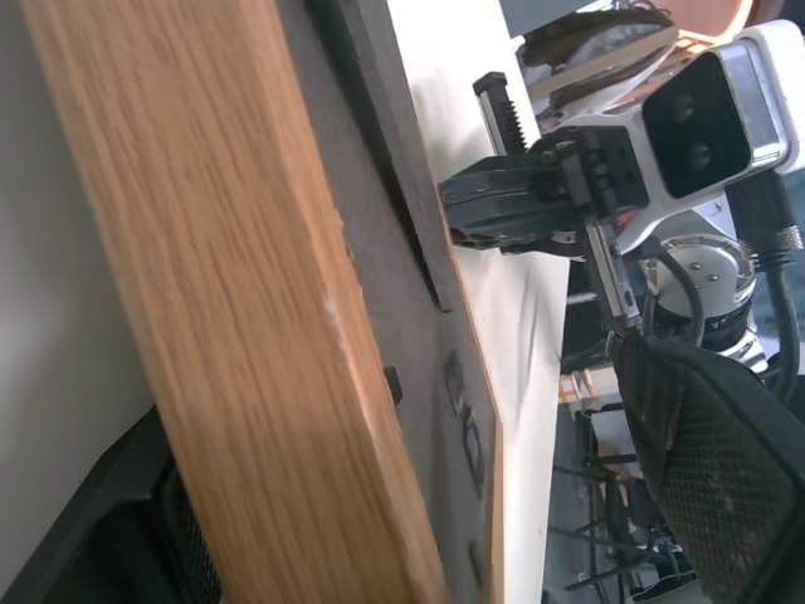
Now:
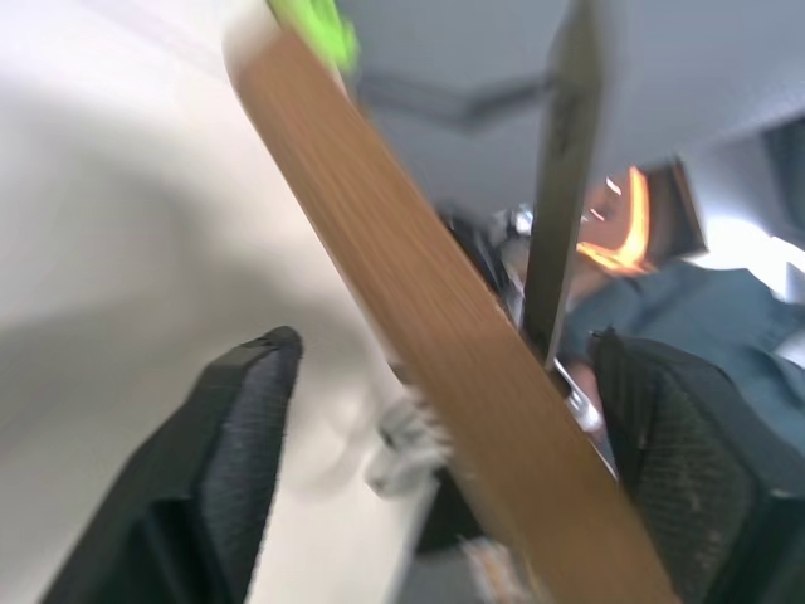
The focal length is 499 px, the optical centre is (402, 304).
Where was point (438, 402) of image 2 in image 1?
moved
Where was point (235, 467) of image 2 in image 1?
on the gripper
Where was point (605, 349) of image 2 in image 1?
on the gripper
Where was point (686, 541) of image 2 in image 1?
on the gripper
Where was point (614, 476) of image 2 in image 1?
on the gripper
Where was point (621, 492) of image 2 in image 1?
on the gripper
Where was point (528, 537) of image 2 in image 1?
moved
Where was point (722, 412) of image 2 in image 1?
on the gripper
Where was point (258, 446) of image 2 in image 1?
on the gripper
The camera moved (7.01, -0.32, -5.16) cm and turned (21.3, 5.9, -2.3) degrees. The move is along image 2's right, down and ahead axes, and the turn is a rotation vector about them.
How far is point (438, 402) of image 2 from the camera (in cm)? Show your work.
Match in image 1: it moved, so can't triangulate
Depth ≈ 9.3 cm
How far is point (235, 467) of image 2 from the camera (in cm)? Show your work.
Match in image 1: it moves with the camera, so can't triangulate
Depth ≈ 6.8 cm
